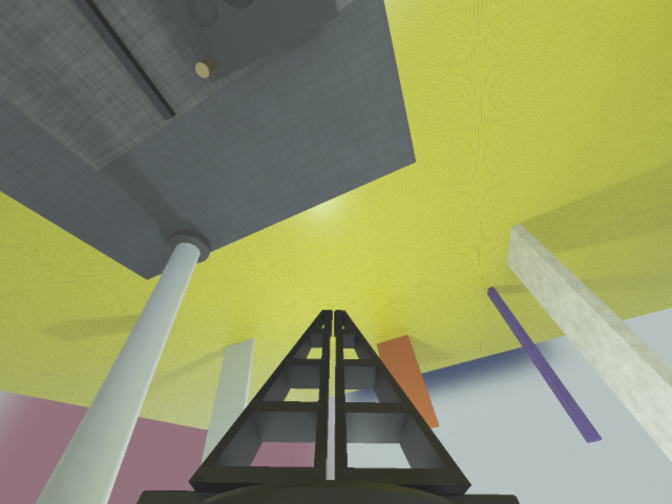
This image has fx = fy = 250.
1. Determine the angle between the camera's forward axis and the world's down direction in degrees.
45 degrees
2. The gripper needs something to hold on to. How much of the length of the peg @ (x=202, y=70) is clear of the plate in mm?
45 millimetres
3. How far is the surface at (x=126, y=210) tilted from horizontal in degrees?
0 degrees
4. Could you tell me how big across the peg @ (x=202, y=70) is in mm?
14 millimetres
